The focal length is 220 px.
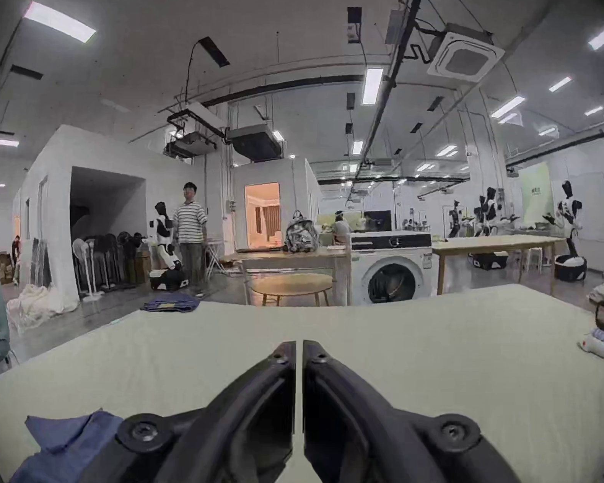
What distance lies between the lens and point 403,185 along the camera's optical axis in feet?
24.735

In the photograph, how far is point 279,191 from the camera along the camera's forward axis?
6.414 m

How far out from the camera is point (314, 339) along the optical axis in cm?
64.6

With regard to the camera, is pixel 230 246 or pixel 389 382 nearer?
pixel 389 382

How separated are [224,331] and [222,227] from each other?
18.339ft

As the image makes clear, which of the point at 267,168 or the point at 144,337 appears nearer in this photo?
the point at 144,337

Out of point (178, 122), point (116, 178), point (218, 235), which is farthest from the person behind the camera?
point (218, 235)

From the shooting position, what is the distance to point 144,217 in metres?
4.007

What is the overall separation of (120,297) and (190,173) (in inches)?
162.02

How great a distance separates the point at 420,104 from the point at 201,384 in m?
8.944

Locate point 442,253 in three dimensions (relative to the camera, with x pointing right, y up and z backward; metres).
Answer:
(0.986, -0.078, -1.336)

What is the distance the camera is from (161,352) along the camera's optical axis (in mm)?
509

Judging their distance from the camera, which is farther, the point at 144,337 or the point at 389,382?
the point at 144,337

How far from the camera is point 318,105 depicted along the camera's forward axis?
647.2cm

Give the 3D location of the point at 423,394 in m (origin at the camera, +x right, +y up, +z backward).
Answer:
(0.259, -0.319, -0.338)

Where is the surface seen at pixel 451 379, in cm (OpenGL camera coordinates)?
(34.8, -31.3, -35.6)

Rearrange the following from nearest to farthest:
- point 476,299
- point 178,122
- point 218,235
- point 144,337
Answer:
point 144,337 < point 476,299 < point 178,122 < point 218,235

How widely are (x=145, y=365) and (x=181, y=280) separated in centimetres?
329.3

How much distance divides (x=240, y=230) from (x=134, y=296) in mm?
4055

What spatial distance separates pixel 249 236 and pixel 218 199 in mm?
1528

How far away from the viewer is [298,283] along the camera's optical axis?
1869mm

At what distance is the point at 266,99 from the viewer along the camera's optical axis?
19.007ft

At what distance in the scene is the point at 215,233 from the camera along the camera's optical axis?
19.339 feet
